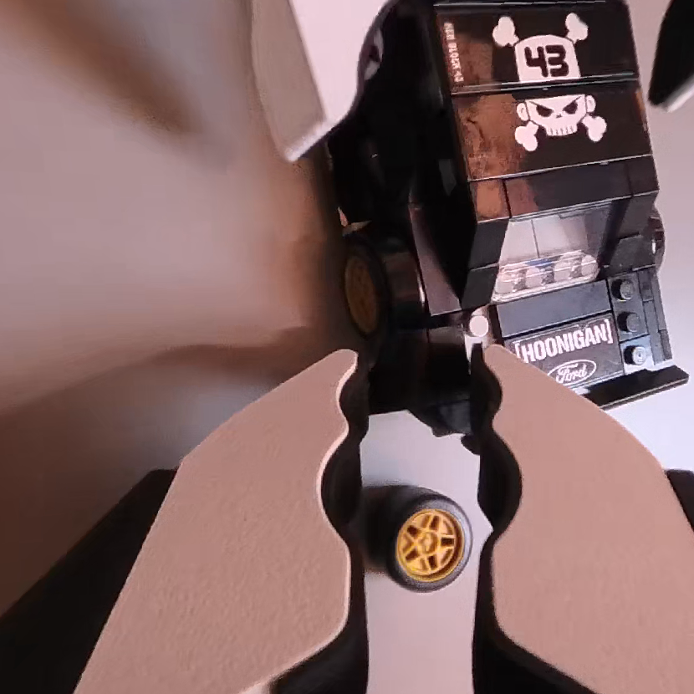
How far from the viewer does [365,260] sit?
0.150 metres

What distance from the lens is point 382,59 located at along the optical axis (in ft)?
0.477

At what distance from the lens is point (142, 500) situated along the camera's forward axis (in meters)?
0.092

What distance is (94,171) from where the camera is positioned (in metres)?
0.154

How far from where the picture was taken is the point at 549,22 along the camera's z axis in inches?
5.45

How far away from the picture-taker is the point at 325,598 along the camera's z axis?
0.244ft

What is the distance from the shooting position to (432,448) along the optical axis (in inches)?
6.79

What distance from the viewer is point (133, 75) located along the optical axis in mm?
158

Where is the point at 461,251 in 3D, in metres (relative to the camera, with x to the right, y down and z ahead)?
(0.025, -0.019, 0.139)

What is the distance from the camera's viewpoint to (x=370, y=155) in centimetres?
15.1
